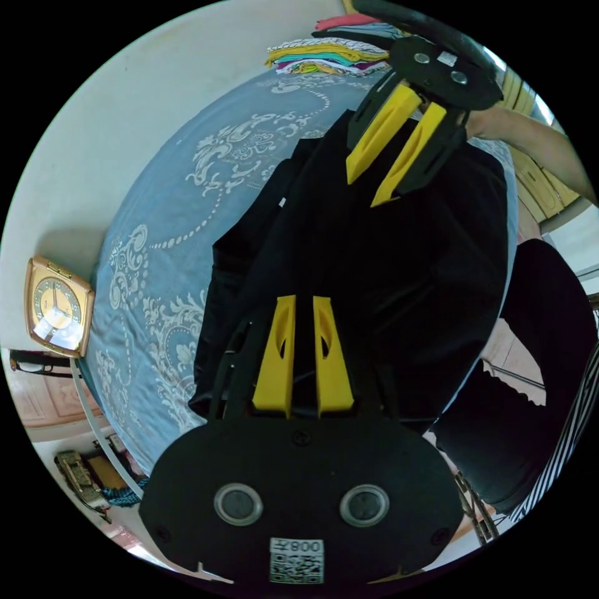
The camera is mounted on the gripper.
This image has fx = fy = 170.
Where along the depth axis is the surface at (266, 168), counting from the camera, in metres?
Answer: 0.223
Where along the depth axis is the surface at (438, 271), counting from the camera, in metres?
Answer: 0.153
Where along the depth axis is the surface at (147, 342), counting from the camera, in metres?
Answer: 0.246
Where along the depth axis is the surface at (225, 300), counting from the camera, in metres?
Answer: 0.203
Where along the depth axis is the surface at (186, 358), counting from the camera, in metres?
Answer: 0.223
